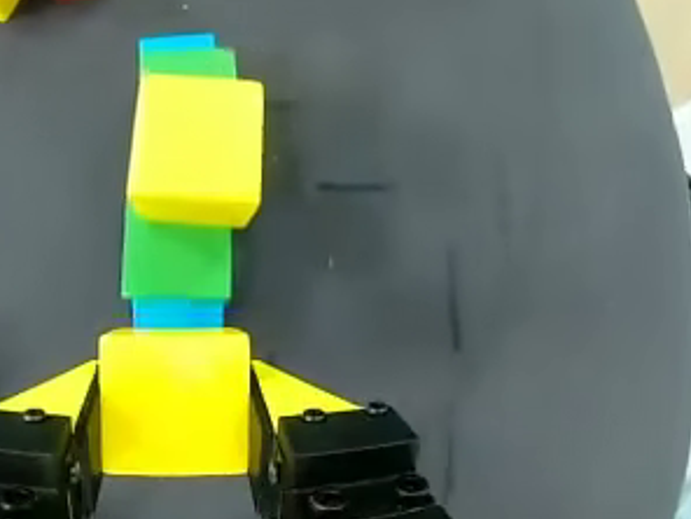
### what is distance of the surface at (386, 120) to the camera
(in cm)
approx. 21.8 cm

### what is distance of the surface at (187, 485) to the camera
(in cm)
approx. 17.6 cm

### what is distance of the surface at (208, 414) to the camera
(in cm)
approx. 10.1 cm

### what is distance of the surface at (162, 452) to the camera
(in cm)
approx. 9.6 cm

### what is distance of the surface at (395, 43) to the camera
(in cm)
approx. 22.5 cm

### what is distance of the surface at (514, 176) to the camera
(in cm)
approx. 23.5 cm

